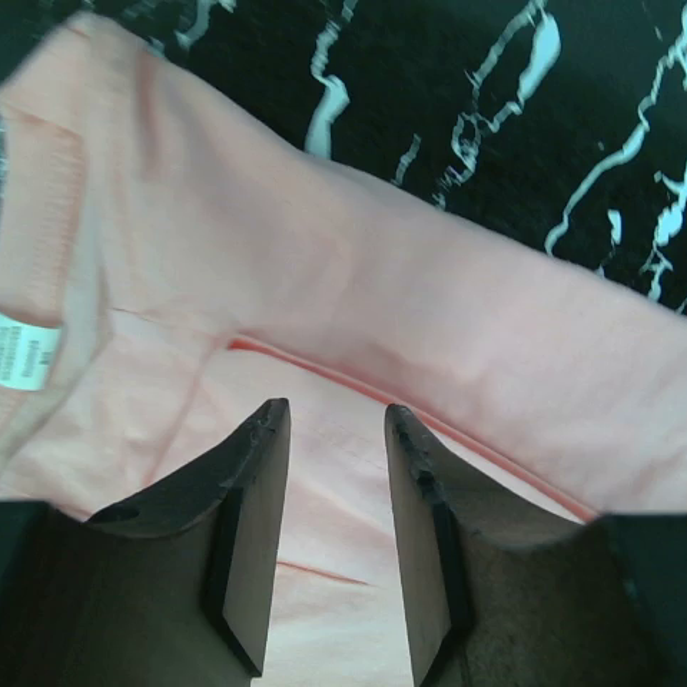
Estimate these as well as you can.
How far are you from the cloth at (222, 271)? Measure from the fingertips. Around 7.4 centimetres, I'd say.
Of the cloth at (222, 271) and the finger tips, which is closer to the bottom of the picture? The finger tips are nearer the bottom of the picture than the cloth at (222, 271).
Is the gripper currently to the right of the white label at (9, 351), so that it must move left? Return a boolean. True
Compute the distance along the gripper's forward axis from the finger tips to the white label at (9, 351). Estimated 4.7 centimetres.
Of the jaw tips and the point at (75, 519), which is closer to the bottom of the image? The point at (75, 519) is closer to the bottom edge than the jaw tips.
